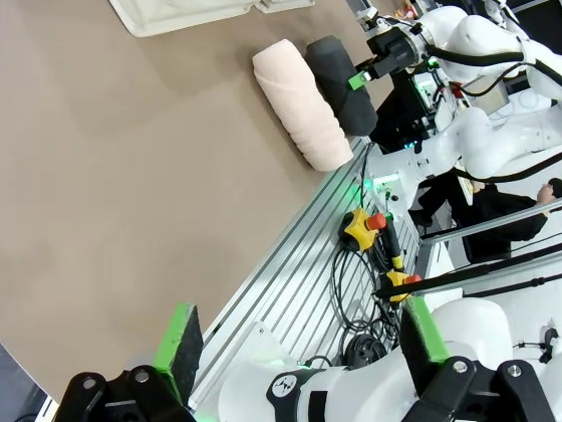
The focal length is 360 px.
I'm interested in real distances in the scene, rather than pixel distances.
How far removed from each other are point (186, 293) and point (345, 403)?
21.9cm

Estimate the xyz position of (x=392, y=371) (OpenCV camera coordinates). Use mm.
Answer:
(125, 181, 370)

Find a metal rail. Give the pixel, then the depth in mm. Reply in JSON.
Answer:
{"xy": [306, 264], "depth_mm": 745}

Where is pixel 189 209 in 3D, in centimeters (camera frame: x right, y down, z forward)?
(-10.0, -0.2, 38.9)

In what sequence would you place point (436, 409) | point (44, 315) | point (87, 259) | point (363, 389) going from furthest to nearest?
point (363, 389) > point (87, 259) > point (44, 315) > point (436, 409)

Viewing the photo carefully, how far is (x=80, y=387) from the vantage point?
0.282 feet

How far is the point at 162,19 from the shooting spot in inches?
15.29

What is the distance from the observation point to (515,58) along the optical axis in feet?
1.899

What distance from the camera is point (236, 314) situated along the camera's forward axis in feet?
1.868

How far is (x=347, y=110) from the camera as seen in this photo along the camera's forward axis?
0.674 meters

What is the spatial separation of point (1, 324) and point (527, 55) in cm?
89.2

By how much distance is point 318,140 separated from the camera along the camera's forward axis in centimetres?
54.2

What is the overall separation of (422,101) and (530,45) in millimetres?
1344

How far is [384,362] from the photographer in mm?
392

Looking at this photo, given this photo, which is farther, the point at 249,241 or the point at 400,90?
the point at 400,90

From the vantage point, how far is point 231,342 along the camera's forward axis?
544 millimetres

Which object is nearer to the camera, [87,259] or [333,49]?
[87,259]

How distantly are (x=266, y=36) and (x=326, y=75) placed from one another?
0.446 feet
